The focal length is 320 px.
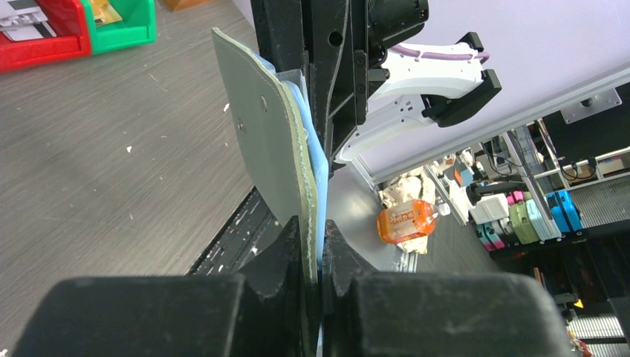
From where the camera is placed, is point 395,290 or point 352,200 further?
point 352,200

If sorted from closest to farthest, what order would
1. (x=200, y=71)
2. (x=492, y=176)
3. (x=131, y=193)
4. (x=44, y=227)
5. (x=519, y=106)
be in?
(x=44, y=227) → (x=131, y=193) → (x=200, y=71) → (x=519, y=106) → (x=492, y=176)

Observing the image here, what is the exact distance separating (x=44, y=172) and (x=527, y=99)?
3.104 feet

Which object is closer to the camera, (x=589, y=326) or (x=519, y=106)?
(x=519, y=106)

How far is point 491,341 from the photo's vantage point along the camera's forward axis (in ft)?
0.10

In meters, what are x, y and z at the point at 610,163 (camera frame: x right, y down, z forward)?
(4.009, -0.234, 4.307)

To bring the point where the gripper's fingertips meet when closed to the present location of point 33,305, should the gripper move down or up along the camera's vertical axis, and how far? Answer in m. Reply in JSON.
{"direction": "down", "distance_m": 0.118}

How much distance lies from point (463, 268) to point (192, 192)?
416.7cm

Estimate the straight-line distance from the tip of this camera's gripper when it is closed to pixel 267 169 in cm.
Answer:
3.1

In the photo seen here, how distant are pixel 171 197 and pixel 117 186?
0.265 feet

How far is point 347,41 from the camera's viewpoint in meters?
0.20

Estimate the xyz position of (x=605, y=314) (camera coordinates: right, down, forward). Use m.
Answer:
(3.408, 1.567, 3.735)

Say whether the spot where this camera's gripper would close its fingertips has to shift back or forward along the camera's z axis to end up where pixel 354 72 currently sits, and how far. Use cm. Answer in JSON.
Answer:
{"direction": "forward", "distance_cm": 6.3}

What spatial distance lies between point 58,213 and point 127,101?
0.674ft

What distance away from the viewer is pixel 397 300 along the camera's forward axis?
1.25 inches

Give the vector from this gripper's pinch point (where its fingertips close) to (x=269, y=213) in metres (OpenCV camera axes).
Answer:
(-0.090, 0.048, 0.505)

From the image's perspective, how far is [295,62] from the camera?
0.592 ft

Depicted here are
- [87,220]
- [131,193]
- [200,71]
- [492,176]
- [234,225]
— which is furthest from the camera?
[492,176]

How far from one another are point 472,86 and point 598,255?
5.27m

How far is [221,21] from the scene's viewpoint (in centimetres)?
75.7

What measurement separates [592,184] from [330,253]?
593.2cm

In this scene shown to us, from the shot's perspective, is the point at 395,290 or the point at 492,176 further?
the point at 492,176

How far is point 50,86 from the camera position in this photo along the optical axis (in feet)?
1.42

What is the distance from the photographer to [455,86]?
0.43 m

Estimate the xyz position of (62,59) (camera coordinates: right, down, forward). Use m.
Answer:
(-0.346, -0.166, 0.435)

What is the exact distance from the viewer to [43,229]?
0.38 meters

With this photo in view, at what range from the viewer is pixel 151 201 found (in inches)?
19.04
